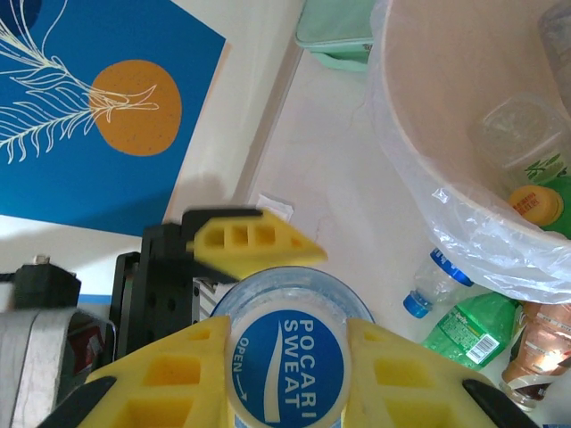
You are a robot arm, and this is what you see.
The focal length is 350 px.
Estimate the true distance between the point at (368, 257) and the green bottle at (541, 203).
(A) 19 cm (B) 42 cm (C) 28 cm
C
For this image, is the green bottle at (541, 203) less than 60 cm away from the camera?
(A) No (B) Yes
B
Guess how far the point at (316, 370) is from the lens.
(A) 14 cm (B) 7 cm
B
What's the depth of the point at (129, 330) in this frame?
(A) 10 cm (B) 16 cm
B
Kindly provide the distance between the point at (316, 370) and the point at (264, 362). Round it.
1 cm
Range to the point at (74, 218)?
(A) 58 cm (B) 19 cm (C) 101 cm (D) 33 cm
A
